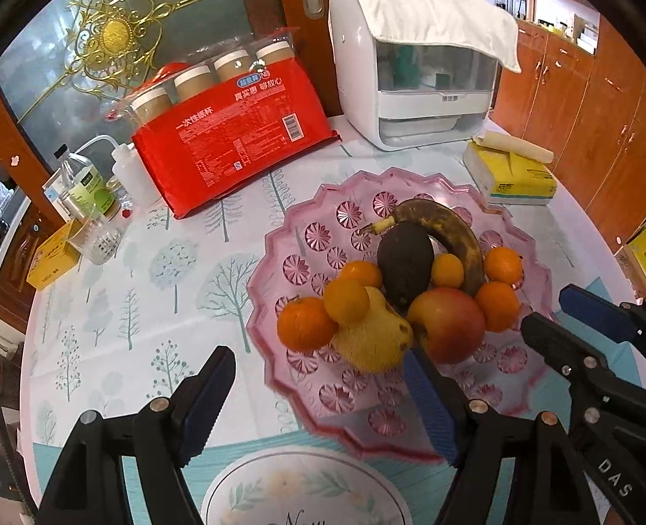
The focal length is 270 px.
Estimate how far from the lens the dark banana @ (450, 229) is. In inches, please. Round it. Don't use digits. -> ten inches
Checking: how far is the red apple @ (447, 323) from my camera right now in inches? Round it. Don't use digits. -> seven inches
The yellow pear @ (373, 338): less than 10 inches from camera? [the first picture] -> yes
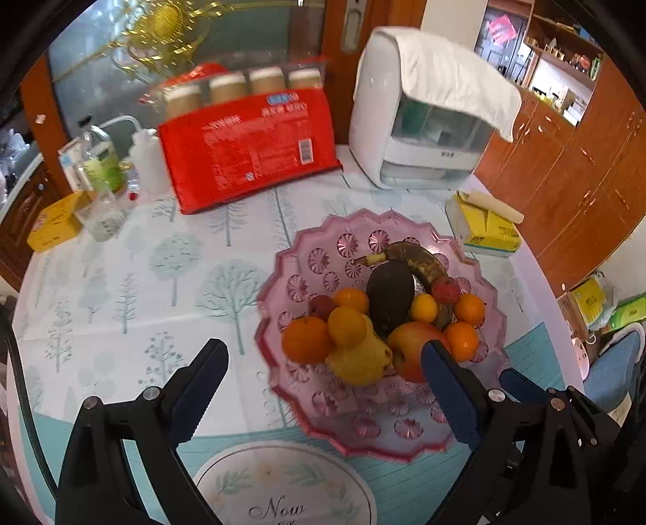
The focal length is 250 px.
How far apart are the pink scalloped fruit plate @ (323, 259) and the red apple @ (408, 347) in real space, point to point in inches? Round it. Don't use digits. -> five inches
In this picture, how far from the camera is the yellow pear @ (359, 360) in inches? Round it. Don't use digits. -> eight inches
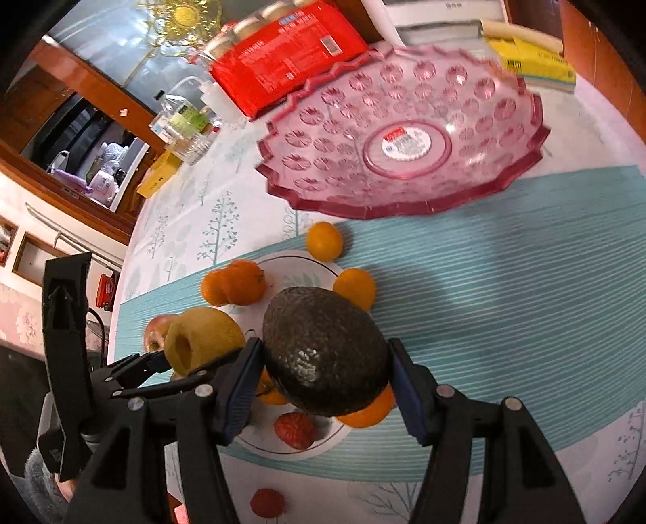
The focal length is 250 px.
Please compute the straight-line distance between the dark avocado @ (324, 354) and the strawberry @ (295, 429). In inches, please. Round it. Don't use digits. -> four inches
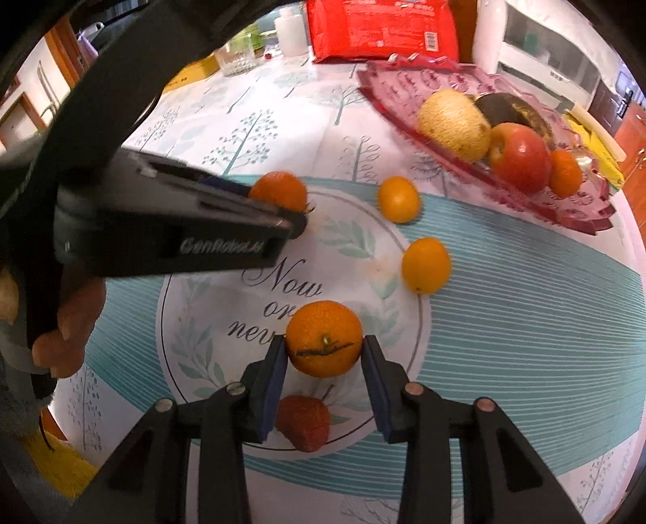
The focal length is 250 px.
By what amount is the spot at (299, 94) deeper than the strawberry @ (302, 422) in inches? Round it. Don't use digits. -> seven inches
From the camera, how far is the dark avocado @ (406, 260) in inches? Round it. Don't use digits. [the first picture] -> nine inches
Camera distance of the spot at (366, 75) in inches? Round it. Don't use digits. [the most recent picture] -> six inches
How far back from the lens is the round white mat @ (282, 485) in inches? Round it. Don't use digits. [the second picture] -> seven inches
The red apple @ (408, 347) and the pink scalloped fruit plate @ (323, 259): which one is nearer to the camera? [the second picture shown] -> the red apple
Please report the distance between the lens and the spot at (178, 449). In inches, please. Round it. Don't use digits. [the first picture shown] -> two inches
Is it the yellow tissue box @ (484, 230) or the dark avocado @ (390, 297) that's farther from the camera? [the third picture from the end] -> the yellow tissue box
